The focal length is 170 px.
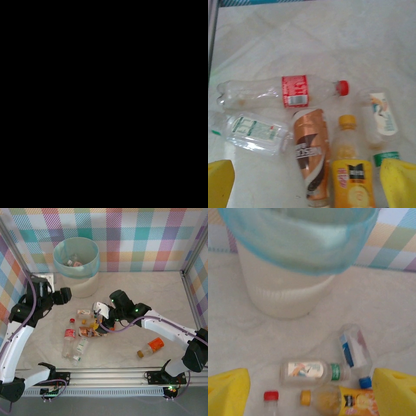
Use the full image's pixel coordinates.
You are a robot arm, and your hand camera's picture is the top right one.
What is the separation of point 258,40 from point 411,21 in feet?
1.41

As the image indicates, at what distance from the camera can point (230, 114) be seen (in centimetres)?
32.5

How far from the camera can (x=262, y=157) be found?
30.0cm

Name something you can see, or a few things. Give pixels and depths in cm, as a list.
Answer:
- brown bottle [313,156]: 25.2 cm
- orange-labelled bottle [351,173]: 24.0 cm

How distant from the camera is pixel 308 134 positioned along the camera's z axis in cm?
26.1

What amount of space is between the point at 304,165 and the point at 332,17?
413mm

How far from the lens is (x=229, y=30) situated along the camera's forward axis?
0.44 metres

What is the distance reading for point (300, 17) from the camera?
474 millimetres

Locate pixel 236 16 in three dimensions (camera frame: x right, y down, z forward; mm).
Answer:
(-211, -247, 466)

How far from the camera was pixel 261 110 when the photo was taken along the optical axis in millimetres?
341

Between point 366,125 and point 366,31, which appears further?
point 366,31

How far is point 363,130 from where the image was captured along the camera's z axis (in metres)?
0.33

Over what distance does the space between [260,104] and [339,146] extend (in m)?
0.17

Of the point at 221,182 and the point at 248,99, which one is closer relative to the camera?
the point at 221,182

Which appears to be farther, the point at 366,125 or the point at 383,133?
the point at 366,125

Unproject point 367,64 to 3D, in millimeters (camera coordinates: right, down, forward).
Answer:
(131, -94, 410)

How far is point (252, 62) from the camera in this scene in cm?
39.5

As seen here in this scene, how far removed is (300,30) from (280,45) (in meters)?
0.07
